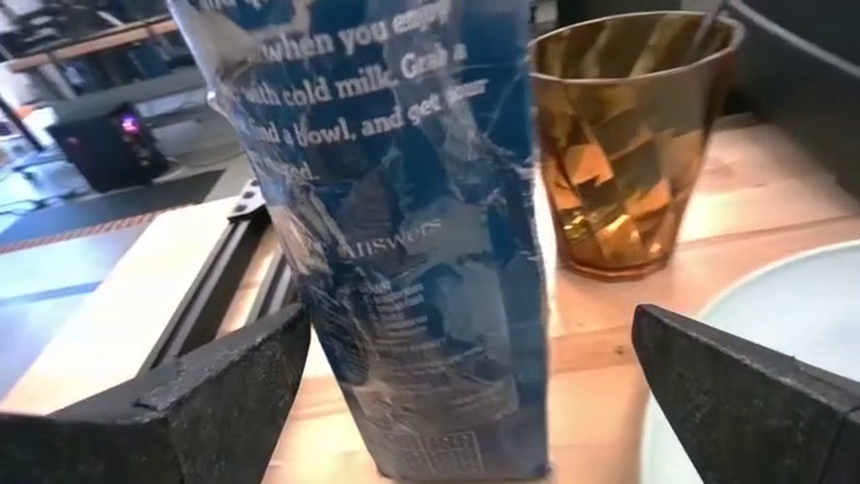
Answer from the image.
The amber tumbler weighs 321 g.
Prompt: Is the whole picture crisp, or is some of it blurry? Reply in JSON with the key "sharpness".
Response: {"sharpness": "some of it is blurry"}

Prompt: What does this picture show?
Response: A worn blue box with white printing stands on a wooden surface between two dark gripper jaws, with an amber tumbler and part of a pale round dish to the right.

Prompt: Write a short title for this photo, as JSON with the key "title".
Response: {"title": "Blue Box Between Gripper Jaws"}

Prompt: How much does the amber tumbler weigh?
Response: The amber tumbler weighs 321 g.

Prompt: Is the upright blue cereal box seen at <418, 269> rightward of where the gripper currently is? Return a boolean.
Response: False

